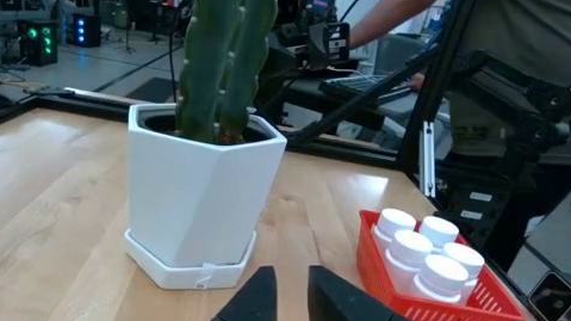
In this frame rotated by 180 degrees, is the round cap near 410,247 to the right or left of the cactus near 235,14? Left.
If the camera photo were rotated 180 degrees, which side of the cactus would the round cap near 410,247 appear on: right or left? Left.
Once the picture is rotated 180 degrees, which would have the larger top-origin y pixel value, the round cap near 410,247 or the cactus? The cactus.
